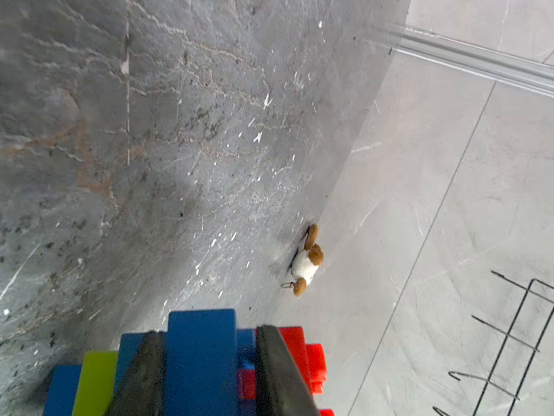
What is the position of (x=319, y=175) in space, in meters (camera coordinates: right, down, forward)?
(0.053, -0.045, 0.513)

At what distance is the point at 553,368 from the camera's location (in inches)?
27.59

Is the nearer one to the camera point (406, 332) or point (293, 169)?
point (293, 169)

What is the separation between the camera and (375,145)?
2.538 ft

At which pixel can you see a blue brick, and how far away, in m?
(201, 377), 0.093 m

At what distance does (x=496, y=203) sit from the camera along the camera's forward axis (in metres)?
0.737

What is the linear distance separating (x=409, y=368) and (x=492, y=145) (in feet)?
1.326

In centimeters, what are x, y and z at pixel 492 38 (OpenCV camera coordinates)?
(37.7, -28.9, 69.4)

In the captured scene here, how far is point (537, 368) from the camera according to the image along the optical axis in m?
0.704

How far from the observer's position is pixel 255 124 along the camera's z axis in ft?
0.724

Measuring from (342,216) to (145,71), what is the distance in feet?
2.250

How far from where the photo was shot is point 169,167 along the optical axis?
0.501 ft

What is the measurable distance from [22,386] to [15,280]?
0.050 m

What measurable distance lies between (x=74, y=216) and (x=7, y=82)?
0.051m

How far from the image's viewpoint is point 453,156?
0.755 meters

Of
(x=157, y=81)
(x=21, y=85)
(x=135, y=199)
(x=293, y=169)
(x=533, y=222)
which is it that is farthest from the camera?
(x=533, y=222)

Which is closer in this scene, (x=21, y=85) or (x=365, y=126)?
(x=21, y=85)

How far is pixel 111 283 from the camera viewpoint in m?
0.151
